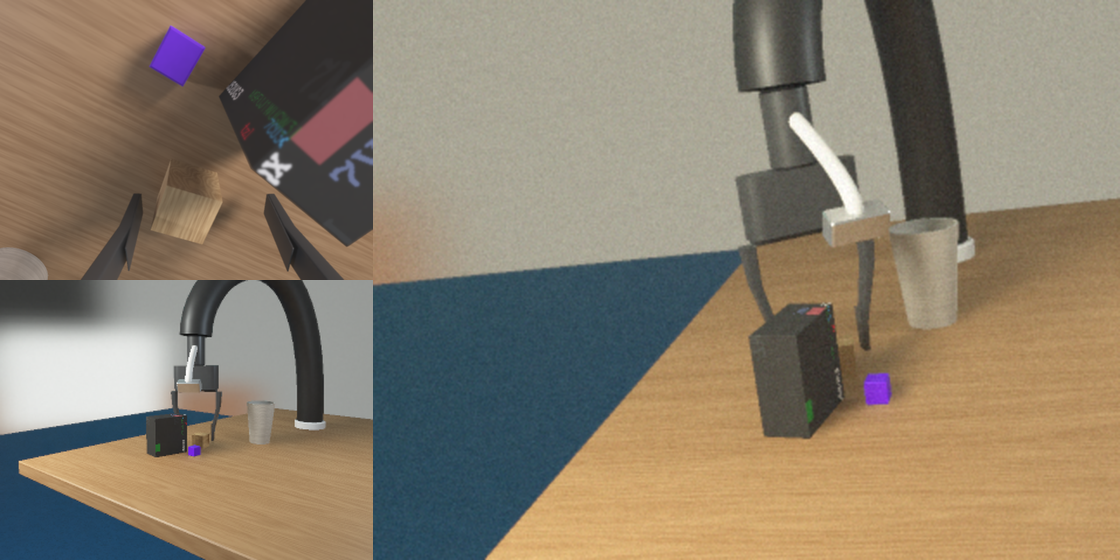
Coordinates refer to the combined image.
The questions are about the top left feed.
The block at <176, 56> is how far from the camera? Spell it out.
=> twelve centimetres
Estimate how far from the lens point <5, 76> is. Spell it out.
=> fourteen centimetres
How far does the cube at <187, 201> sit from the block at <176, 56>? Spell it out.
=> seven centimetres
which is deeper the cube at <187, 201> or the box at <313, 113>
=> the cube
